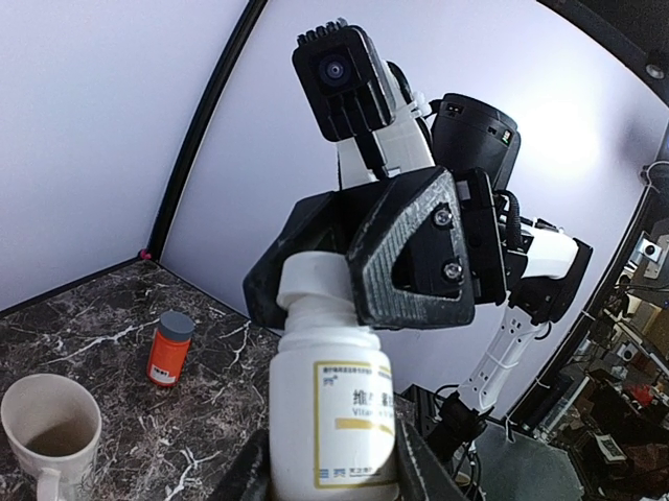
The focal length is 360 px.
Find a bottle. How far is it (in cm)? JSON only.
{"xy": [330, 376], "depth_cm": 8.1}
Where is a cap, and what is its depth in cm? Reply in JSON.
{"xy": [175, 326], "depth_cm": 45.7}
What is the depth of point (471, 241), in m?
0.15
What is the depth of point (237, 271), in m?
0.84
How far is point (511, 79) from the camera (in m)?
0.62
